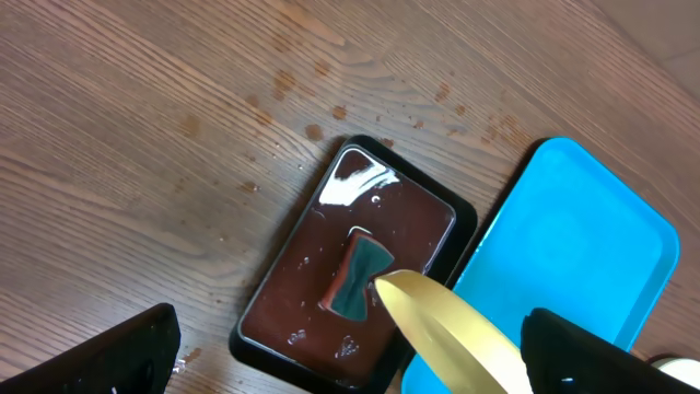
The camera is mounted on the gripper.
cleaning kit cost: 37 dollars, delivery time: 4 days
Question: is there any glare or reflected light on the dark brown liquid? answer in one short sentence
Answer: yes, there's a bright white reflection on its surface.

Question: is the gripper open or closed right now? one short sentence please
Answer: the gripper is open, with its two black fingers well apart.

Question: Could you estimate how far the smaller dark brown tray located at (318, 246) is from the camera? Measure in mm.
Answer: 412 millimetres.

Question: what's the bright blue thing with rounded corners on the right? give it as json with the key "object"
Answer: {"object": "tray"}

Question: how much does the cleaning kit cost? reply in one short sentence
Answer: the cleaning kit costs 37 dollars.

